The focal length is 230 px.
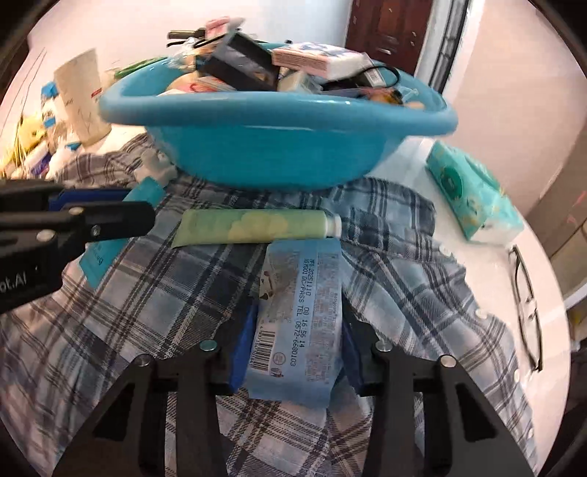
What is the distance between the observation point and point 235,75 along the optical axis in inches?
5.56

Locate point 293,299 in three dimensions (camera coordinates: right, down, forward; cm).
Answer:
(0.0, 2.5, 10.3)

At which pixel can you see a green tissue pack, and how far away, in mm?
(473, 195), 160 mm

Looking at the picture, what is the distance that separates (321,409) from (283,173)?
0.138 m

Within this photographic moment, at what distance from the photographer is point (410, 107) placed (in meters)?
0.134

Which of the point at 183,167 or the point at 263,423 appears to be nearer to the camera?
the point at 263,423

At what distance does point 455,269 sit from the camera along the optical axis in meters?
0.141

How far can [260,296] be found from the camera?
115 mm

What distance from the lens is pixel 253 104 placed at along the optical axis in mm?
68

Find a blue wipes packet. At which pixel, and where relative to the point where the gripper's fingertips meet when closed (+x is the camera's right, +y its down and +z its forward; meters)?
[297,323], offset (0.001, -0.001, -0.032)

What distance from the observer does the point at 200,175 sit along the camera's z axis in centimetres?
15.5

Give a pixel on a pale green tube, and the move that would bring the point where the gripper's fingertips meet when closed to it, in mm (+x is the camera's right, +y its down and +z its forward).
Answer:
(253, 229), offset (-25, -46, 10)

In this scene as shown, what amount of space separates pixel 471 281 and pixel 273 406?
0.600 ft

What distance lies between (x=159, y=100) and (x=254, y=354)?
0.121 m

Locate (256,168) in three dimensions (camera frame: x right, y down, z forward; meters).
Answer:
(-0.022, -0.047, 0.132)

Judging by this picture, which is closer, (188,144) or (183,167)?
(188,144)

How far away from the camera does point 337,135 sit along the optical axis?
0.105 meters

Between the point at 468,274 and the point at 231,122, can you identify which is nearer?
the point at 231,122

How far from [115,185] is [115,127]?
22.6cm

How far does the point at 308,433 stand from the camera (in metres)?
0.083
